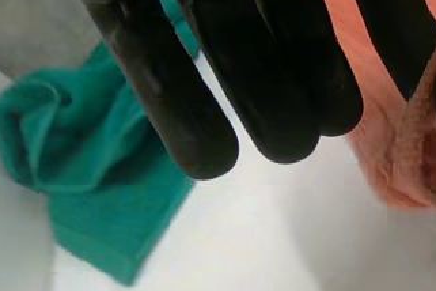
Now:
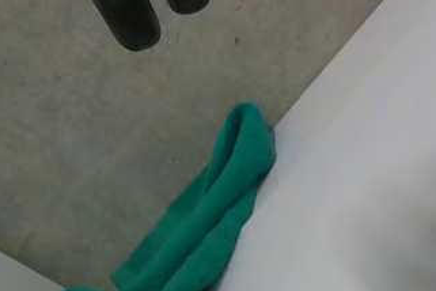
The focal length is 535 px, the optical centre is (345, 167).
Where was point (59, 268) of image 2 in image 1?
[11, 65]
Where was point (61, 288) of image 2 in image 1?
[16, 84]
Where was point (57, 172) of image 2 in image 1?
out of view
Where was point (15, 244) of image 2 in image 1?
out of view
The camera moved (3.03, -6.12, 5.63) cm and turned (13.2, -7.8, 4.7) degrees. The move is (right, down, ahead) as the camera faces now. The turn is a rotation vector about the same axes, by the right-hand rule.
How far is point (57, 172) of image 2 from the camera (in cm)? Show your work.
In image 1: out of view, so can't triangulate
Estimated depth ~ 60.9 cm
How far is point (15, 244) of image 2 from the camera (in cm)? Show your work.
In image 1: out of view, so can't triangulate
Estimated depth ~ 61.8 cm
